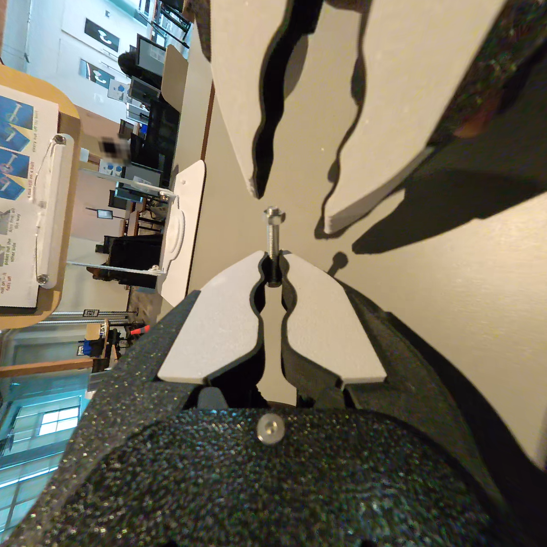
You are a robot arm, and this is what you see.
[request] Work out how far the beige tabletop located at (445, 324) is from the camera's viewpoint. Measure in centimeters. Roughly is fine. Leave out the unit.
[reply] 10
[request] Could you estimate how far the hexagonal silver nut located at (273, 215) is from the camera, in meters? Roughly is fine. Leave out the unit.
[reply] 0.11
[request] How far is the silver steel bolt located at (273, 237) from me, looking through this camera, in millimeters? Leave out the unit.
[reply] 115
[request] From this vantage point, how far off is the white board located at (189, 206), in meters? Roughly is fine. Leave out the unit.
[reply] 0.35
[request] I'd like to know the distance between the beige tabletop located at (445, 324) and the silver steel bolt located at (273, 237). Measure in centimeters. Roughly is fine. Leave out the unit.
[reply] 8
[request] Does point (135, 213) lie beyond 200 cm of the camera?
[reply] yes
